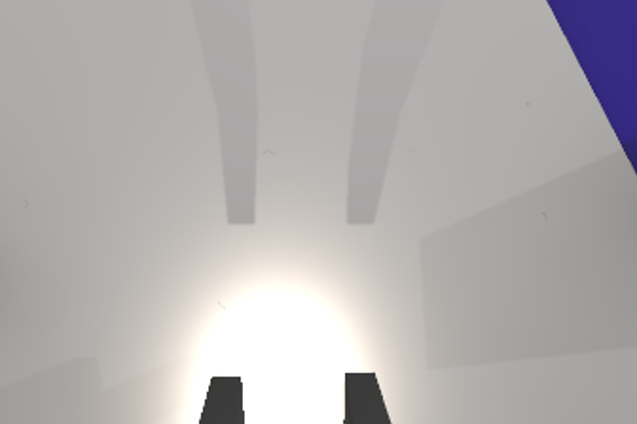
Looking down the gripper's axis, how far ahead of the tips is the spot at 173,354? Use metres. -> 0.033 metres
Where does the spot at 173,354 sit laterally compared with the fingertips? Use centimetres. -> left by 3.1 centimetres
